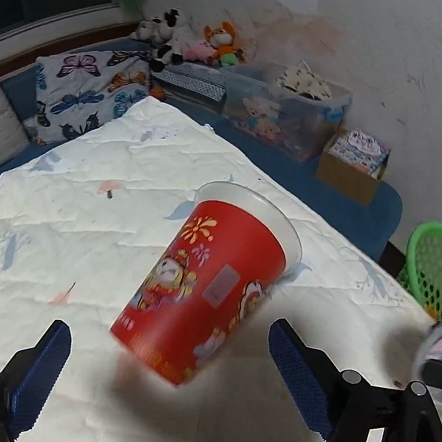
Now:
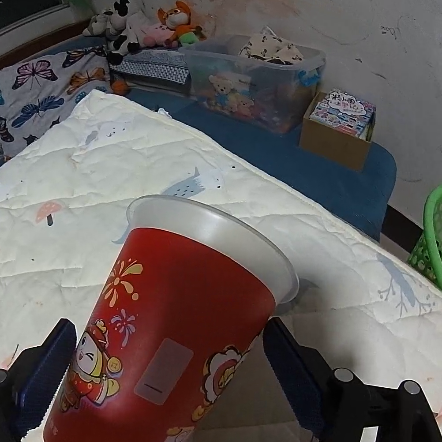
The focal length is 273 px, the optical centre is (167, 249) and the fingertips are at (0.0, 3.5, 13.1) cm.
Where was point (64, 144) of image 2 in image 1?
[121, 137]
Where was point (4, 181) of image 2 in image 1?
[67, 157]
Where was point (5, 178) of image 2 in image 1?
[68, 155]
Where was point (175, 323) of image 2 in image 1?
[233, 256]
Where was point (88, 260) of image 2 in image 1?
[142, 228]
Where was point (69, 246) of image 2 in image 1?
[125, 216]
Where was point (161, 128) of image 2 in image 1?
[206, 140]
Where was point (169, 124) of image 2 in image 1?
[213, 138]
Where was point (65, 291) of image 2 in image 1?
[121, 247]
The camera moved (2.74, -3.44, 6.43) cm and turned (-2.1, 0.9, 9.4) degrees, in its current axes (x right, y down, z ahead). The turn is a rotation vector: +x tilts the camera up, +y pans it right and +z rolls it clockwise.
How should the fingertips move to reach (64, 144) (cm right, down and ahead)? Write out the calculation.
In image 1: (121, 137)
Lens distortion: too large to triangulate
Estimated depth ≈ 29.9 cm
Right of the camera ≈ -12.7 cm
Down from the camera ≈ -12.8 cm
Offset = (right, down, depth) - fingertips = (-12.7, -12.8, 29.9) - (0.0, 3.5, 13.1) = (-12.7, -16.3, 16.8) cm
Between the fingers? no
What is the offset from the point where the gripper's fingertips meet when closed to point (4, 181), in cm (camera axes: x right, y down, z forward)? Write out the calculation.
In image 1: (67, 157)
Lens distortion: too large to triangulate
Estimated depth ≈ 27.3 cm
Right of the camera ≈ -19.3 cm
Down from the camera ≈ -8.0 cm
Offset = (right, down, depth) - fingertips = (-19.3, -8.0, 27.3) - (0.0, 3.5, 13.1) = (-19.3, -11.5, 14.2) cm
Between the fingers? no
